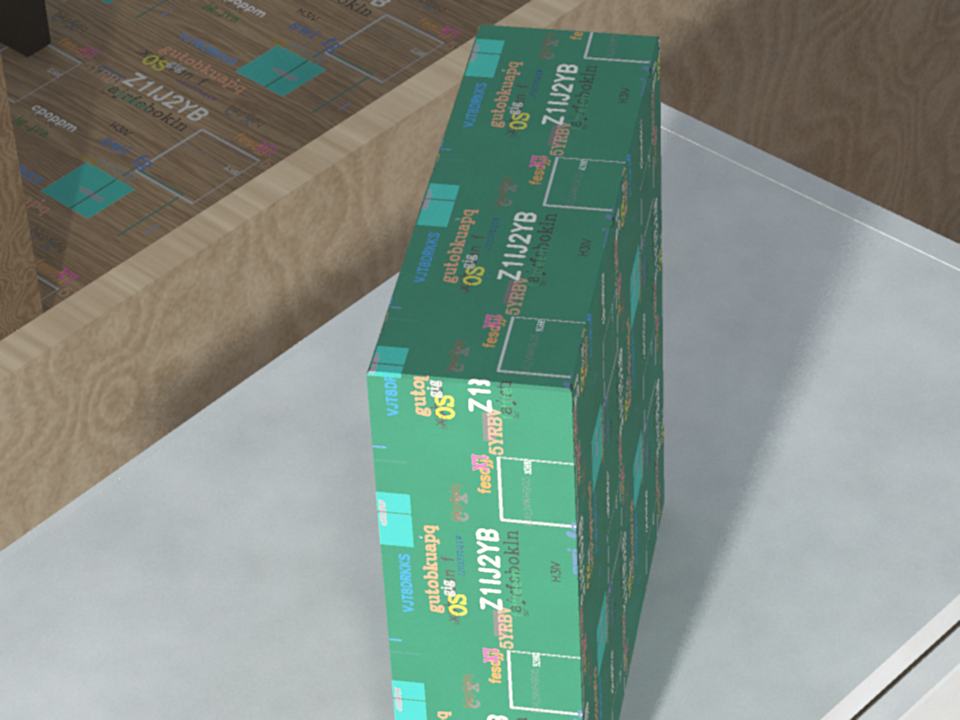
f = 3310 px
Question: Is the box at pixel 526,387 less than 1.2 m away from where the picture was taken? Return a boolean.
Answer: true

Question: Depth reading at the point at 146,588?
Answer: The z-distance from the camera to the point at 146,588 is 1.115 m.

Question: Say the depth of the point at 806,158.
Answer: The camera sees the point at 806,158 at a depth of 1.811 m.

